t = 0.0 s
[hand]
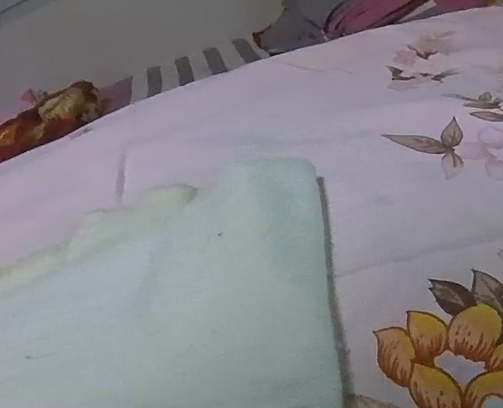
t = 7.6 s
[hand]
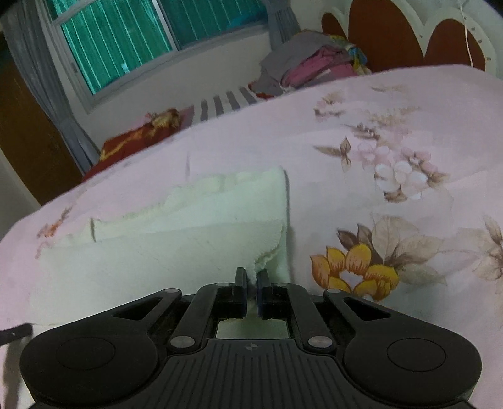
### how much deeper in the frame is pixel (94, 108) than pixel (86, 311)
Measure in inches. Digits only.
48.9

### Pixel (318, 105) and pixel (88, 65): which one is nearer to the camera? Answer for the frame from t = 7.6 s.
pixel (318, 105)

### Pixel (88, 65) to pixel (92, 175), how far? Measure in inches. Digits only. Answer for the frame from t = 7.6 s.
43.5

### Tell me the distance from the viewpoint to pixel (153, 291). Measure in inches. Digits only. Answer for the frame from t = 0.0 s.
9.5

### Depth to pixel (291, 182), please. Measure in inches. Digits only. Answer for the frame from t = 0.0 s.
11.4

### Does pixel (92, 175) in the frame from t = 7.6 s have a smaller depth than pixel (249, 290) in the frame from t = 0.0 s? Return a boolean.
False

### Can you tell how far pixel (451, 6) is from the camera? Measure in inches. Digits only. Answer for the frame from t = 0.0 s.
45.6

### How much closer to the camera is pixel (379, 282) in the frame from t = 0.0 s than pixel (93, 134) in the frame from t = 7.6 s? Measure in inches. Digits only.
52.9

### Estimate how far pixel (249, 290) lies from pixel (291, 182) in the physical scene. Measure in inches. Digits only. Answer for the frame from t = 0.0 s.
3.3

